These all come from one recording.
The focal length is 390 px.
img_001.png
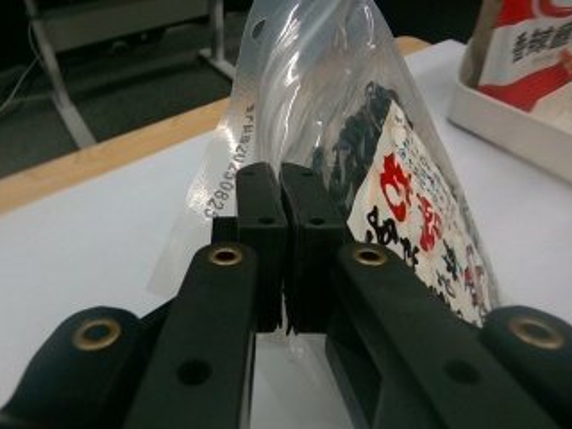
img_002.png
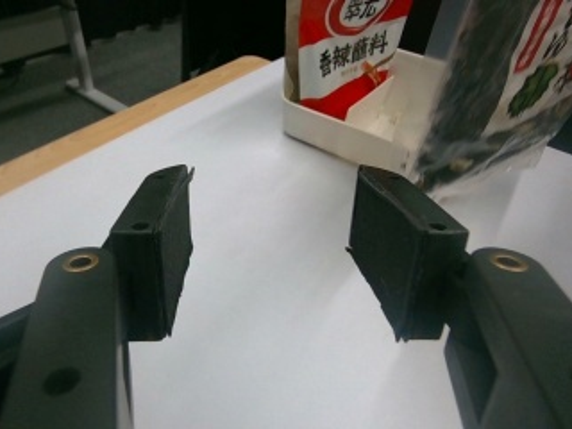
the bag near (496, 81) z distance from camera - 204 mm
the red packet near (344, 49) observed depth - 436 mm
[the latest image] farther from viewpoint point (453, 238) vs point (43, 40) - Point (43, 40)
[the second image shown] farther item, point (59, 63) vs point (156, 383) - Point (59, 63)
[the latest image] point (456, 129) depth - 218 mm
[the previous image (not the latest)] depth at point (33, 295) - 269 mm
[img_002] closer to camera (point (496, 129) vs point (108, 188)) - Point (496, 129)
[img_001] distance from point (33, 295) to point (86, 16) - 1523 mm
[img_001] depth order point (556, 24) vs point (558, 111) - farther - Point (558, 111)
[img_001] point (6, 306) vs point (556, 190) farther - Point (556, 190)
